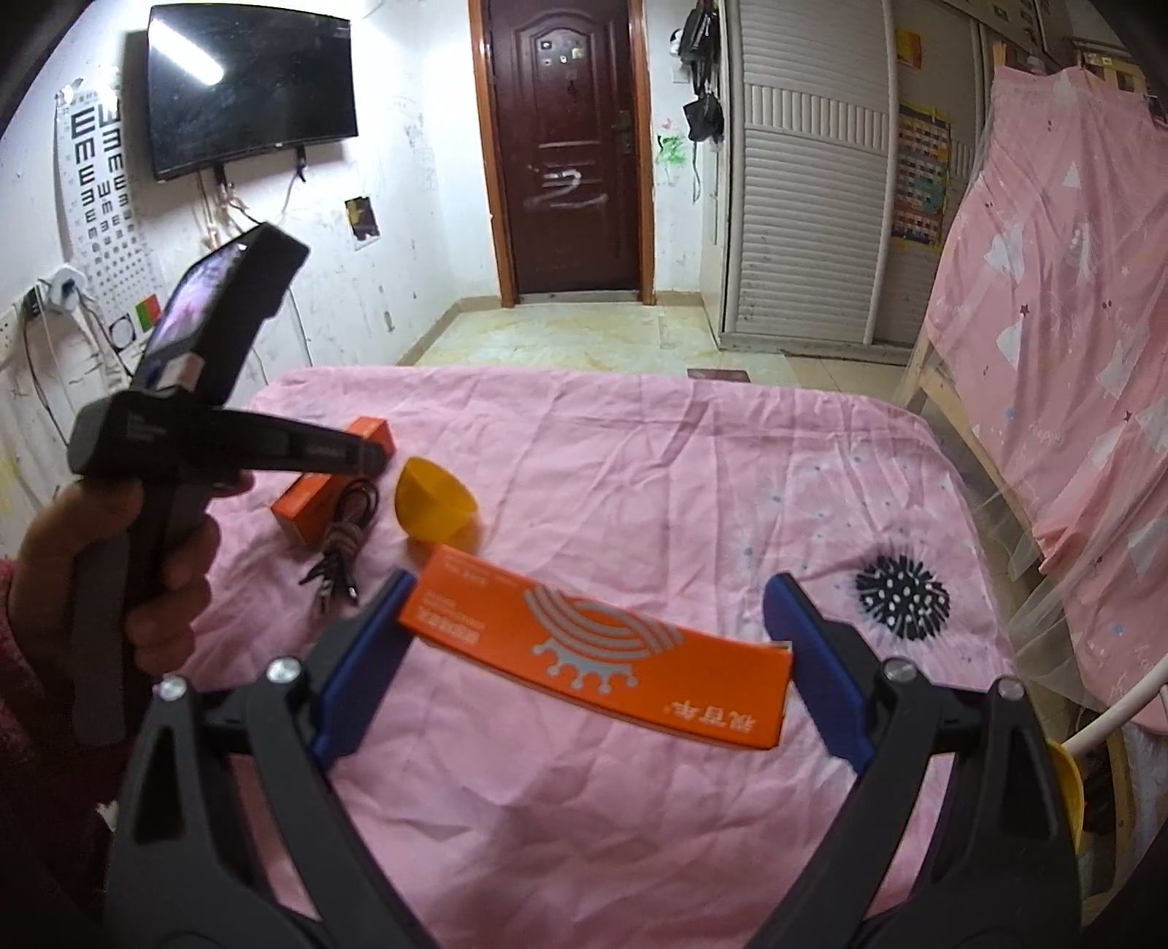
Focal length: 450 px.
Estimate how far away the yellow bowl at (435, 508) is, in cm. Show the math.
Real size ≈ 3.8 cm
Edge pixels: (400, 474), (458, 532)
Size in the image = √((458 − 400)² + (532 − 474)²) = 82 px
Distance from the camera = focal length × real size / size in the image = 450 × 3.8 / 82 = 20.9 cm
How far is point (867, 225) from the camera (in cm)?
148.5
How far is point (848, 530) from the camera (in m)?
0.196
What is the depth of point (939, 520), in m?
0.191
